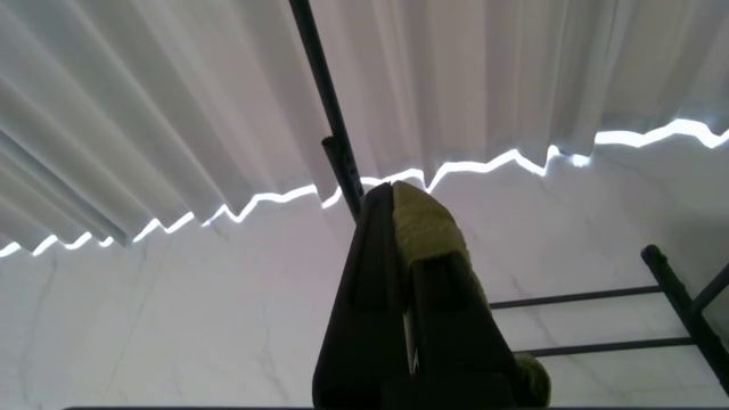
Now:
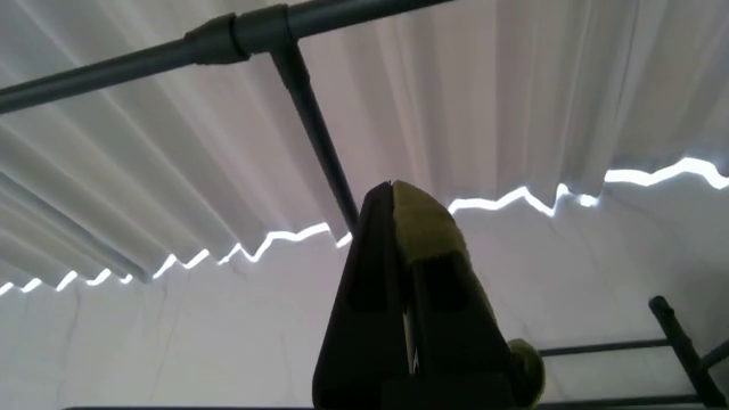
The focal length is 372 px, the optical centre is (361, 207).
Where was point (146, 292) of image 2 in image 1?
[125, 256]
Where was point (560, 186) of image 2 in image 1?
[551, 147]
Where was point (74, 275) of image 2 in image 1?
[54, 238]
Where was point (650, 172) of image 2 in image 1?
[642, 133]
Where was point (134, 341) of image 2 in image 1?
[111, 301]
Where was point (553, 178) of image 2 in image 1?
[543, 140]
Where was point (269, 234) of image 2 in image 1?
[255, 195]
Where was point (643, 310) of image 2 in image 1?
[634, 259]
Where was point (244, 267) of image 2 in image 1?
[227, 228]
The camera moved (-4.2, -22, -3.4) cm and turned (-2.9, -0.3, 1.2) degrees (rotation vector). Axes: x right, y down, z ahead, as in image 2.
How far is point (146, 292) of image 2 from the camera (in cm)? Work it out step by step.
In image 1: (125, 256)
Lens distortion: small
With the camera's turn undone = (125, 256) rotated by (2.9, 0.3, -1.2) degrees = (130, 242)
Shift in y = 242 − 292 = -50 px
Pixels from centre = 242 − 207 = 35 px
Depth = (focal length × move down − pixels from centre × move ahead) / shift = (372 × (-22) − 35 × (-3.4)) / (-50) = (-8184 − (-119)) / (-50) = -8065 / (-50) = 161.3 cm
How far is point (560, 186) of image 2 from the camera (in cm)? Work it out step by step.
In image 1: (551, 147)
Lens distortion: small
With the camera's turn undone = (551, 147) rotated by (2.9, 0.3, -1.2) degrees = (554, 123)
Shift in y = 123 − 186 = -63 px
Pixels from centre = 123 − 207 = -84 px
Depth = (focal length × move down − pixels from centre × move ahead) / shift = (372 × (-22) − (-84) × (-3.4)) / (-63) = (-8184 − 285.6) / (-63) = -8469.6 / (-63) = 134.4 cm
